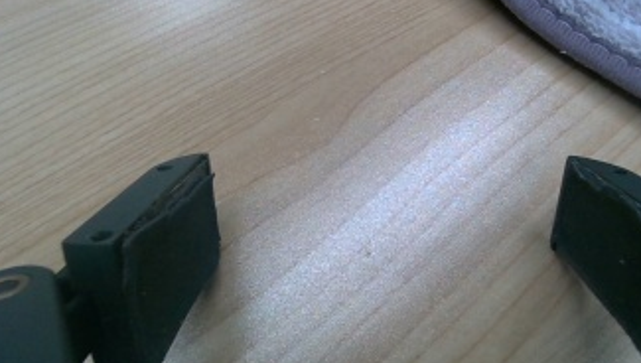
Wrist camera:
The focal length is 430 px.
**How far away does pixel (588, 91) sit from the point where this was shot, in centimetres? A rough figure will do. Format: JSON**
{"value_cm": 12}

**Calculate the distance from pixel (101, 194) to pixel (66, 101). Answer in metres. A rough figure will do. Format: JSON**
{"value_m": 0.03}

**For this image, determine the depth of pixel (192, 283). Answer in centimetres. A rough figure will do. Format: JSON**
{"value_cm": 8}

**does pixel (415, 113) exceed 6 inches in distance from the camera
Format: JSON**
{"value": false}

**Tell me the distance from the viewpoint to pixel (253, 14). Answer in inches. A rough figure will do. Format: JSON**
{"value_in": 5}

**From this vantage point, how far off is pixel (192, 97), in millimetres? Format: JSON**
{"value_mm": 125}

